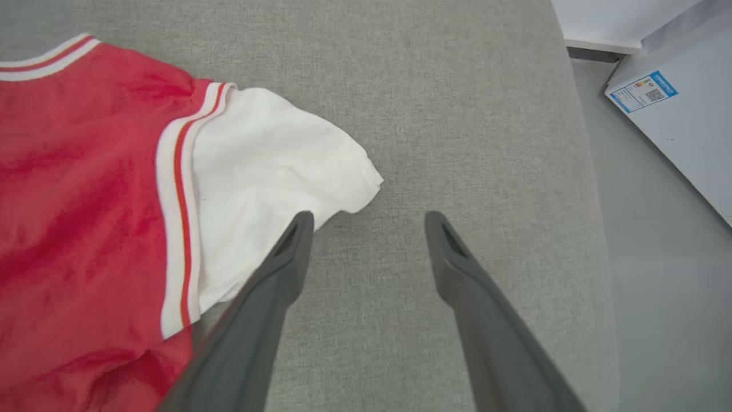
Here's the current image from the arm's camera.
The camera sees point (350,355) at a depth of 17 cm.
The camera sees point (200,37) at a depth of 19 cm.
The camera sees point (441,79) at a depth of 22 cm.
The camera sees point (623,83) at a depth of 65 cm.
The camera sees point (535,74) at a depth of 24 cm.
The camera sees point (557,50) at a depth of 25 cm.
